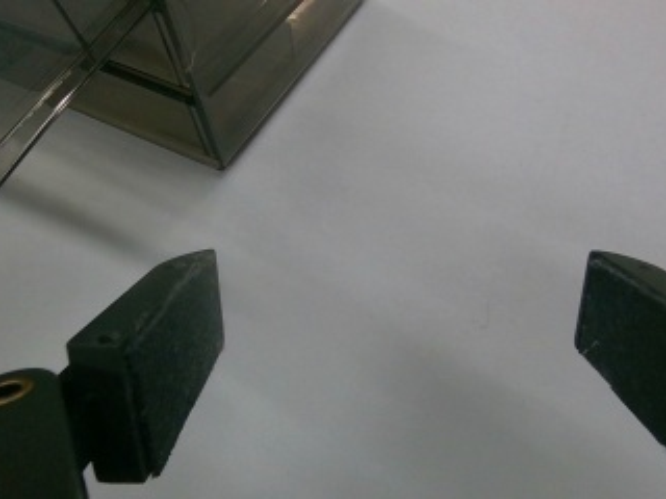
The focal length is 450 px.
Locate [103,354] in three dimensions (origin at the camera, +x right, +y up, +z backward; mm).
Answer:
(-31, -14, -62)

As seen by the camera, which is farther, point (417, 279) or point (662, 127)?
point (662, 127)

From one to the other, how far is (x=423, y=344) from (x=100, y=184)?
0.14 meters

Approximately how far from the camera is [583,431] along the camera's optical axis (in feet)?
0.44

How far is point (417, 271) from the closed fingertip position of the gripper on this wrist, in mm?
54

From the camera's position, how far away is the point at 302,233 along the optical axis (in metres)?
0.17

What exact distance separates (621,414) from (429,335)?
0.212 feet

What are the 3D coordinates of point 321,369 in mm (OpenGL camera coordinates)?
(-3, -39, -148)

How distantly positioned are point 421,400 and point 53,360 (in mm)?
120

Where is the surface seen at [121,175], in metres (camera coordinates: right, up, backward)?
(-0.086, 0.030, -0.189)

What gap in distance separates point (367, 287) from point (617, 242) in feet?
0.32

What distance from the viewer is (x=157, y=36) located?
0.441 ft

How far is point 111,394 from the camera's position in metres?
0.06

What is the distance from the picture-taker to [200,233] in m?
0.17

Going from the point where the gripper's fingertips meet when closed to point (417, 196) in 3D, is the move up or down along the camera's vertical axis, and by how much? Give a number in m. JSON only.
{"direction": "up", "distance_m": 0.030}

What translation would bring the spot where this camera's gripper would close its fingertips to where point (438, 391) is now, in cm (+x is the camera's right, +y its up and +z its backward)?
(1.7, -3.7, -3.1)

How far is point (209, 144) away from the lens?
6.80 inches

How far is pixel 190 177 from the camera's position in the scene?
0.19 meters

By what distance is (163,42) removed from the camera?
0.14m

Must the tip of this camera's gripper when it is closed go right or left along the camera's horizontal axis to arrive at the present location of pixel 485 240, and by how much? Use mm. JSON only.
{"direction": "right", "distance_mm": 42}

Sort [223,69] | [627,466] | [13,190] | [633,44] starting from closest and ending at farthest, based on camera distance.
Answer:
[627,466], [223,69], [13,190], [633,44]

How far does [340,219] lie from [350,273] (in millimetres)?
24

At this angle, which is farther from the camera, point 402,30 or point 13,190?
point 402,30

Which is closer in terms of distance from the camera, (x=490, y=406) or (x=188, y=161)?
(x=490, y=406)

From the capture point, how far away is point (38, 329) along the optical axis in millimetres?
158

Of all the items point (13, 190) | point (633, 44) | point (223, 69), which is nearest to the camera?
point (223, 69)

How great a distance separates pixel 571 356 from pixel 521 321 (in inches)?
0.76
